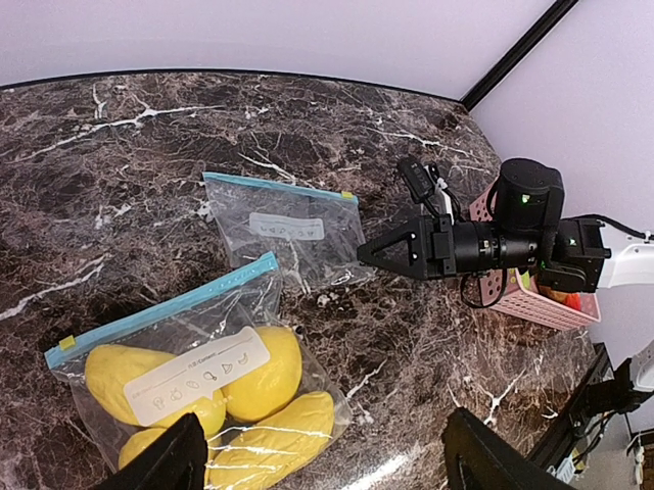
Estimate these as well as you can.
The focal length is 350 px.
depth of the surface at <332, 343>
14.1 inches
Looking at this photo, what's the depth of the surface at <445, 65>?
27.6 inches
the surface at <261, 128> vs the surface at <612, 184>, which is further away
The surface at <612, 184>
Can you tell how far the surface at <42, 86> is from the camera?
13.1 inches
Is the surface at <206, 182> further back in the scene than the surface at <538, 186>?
Yes
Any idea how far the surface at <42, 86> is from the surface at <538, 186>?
23.6 inches
